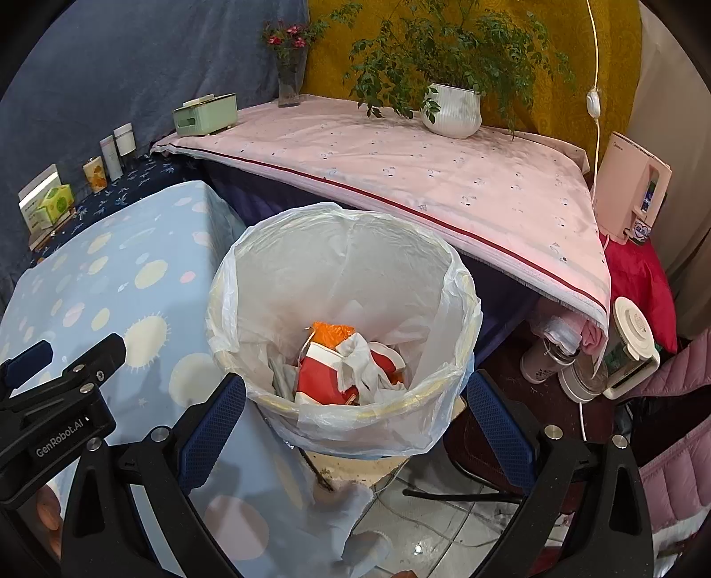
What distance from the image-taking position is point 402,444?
0.20m

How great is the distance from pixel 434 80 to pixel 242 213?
28.43 inches

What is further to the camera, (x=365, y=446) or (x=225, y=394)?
(x=365, y=446)

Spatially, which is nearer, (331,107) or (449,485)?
(449,485)

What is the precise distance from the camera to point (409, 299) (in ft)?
1.16

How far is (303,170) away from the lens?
15.27 inches

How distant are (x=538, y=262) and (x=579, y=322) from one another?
0.310 ft

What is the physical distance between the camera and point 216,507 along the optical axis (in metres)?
0.13

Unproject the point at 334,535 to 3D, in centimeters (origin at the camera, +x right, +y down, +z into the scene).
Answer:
(-1.7, 18.3, 15.4)

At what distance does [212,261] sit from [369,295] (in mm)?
220

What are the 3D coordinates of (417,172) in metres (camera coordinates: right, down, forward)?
(0.091, -0.192, 0.383)

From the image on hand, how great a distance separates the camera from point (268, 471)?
15.5cm

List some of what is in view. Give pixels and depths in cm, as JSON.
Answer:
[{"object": "flower vase", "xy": [289, 76], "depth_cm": 84.1}, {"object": "white plastic bag", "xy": [458, 294], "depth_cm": 24.6}, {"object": "orange wrapper", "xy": [331, 334], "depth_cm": 38.6}, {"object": "potted plant", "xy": [451, 109], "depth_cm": 50.9}, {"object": "green tissue box", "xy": [205, 116], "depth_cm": 56.2}, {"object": "pink-covered shelf", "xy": [422, 169], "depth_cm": 39.6}]

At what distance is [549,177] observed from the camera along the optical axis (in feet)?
1.49

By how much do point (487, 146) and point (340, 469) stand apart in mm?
743

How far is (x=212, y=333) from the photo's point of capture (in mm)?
198

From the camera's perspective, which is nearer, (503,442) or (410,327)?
(503,442)

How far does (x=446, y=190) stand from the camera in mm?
342
